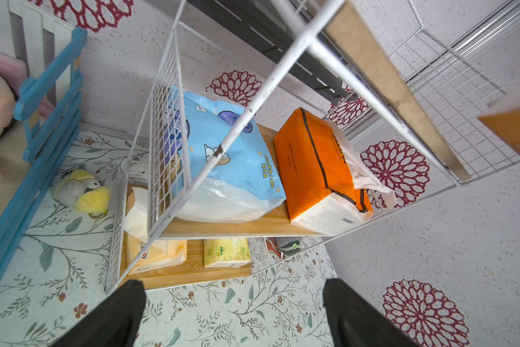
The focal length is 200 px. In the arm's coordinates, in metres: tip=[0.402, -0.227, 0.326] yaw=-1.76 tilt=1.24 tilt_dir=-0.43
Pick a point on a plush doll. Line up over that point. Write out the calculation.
Plush doll: pixel (79, 191)
Where the gripper would land: (117, 332)
Gap right in the picture ≈ -0.122 m
Gap up in the picture ≈ 0.165 m
Picture right, in the arm's axes = (cos(yaw), sin(yaw)) = (cos(-1.76), sin(-1.76)) = (-0.188, -0.982)
Picture up, in the arm's axes = (-sin(yaw), cos(yaw)) = (0.982, -0.188)
Move = gap right × picture right + gap up × picture up = -0.122 × (-0.188, -0.982) + 0.165 × (0.982, -0.188) = (0.185, 0.089) m
Goal = tip + move = (0.402, -0.227) + (0.185, 0.089) = (0.587, -0.138) m
Distance to move = √(0.185² + 0.089²) = 0.205 m
Lined up before moving (within 0.02 m)? 0.205 ≥ 0.02, so no
